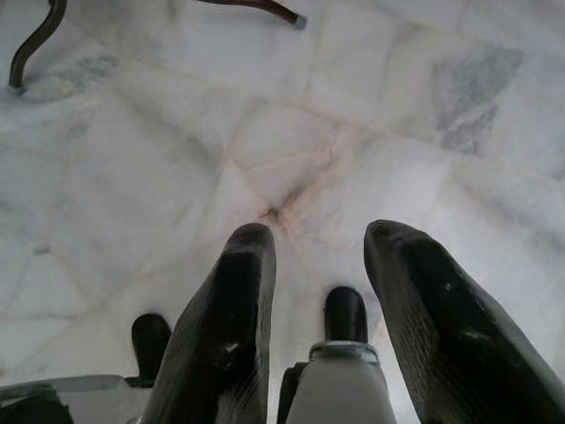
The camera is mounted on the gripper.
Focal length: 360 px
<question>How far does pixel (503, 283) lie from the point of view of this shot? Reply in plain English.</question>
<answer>24.3 inches or so.</answer>
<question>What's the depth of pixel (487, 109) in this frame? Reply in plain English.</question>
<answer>26.5 inches.</answer>
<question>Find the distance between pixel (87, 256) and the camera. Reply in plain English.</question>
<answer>26.7 inches or so.</answer>
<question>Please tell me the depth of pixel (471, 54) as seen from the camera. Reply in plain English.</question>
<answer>27.4 inches, roughly.</answer>
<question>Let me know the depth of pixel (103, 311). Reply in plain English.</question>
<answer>Roughly 25.8 inches.</answer>
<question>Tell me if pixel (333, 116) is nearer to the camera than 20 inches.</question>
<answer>No.</answer>
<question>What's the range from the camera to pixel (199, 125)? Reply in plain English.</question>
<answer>Looks like 28.0 inches.</answer>
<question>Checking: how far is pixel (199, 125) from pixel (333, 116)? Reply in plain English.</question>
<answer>10.5 inches or so.</answer>
